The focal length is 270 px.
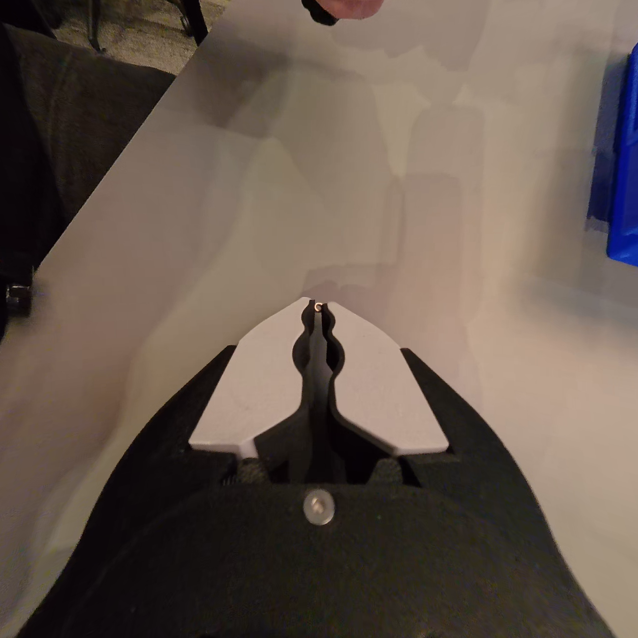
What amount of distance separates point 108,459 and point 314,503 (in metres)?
0.141

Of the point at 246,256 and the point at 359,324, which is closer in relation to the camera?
the point at 359,324

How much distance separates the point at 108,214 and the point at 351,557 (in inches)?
8.61

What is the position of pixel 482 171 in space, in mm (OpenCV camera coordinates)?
(111, -100, 181)

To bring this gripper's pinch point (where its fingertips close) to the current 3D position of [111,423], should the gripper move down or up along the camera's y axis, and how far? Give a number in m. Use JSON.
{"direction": "down", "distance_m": 0.063}

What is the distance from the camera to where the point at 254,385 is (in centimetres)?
8.0

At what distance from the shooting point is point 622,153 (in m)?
0.173

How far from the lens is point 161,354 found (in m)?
0.151

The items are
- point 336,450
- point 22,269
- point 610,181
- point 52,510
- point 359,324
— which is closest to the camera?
point 336,450

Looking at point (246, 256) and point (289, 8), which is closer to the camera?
point (246, 256)

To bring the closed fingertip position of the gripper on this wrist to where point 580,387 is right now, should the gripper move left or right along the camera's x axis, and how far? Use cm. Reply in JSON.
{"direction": "right", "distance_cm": 14.2}

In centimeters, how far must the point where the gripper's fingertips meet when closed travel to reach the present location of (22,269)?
17.0

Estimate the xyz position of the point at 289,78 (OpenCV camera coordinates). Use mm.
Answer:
(-23, -182, 203)

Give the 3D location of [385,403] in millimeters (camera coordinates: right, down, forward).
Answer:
(19, 24, 75)

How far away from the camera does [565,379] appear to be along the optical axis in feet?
0.481

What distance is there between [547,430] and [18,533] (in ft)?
0.878

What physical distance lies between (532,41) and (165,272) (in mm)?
328

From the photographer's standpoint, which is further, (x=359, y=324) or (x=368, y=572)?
(x=359, y=324)

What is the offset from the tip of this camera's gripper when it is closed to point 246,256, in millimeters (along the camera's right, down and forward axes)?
(-45, -32, 21)

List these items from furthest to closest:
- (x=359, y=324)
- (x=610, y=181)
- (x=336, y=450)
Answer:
(x=610, y=181) > (x=359, y=324) > (x=336, y=450)

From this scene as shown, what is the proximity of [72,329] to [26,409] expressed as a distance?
0.046 m

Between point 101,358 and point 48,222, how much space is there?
3.98 inches

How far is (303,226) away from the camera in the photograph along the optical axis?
0.172m

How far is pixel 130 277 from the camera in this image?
0.162m

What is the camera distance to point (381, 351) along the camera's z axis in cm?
9.4

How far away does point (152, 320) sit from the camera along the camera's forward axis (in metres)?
0.156

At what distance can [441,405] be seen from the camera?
2.94 inches
